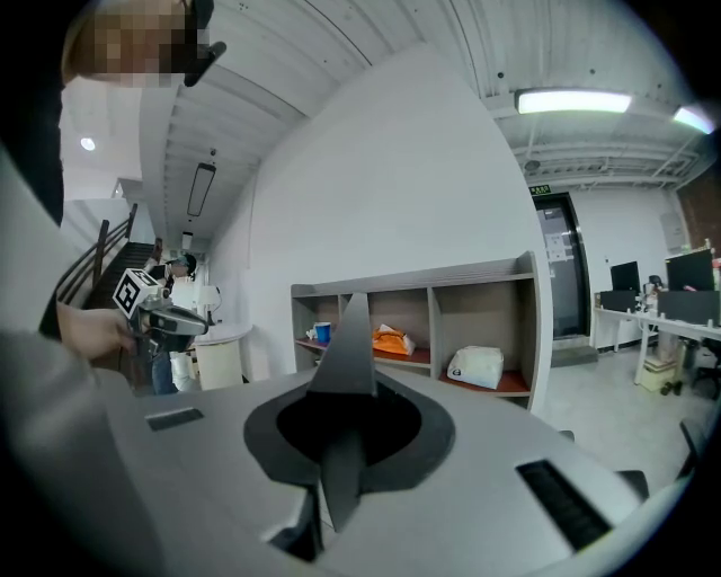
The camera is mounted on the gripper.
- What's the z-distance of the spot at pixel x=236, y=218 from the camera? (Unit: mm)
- 2013 mm.
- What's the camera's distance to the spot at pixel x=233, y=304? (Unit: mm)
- 1824 mm.
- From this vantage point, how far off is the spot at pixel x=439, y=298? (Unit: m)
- 0.519 m.
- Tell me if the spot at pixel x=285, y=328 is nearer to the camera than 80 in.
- Yes.
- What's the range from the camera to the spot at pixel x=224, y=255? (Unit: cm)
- 226.9 cm.
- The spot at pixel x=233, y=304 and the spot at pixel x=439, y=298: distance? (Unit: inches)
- 88.5 in.
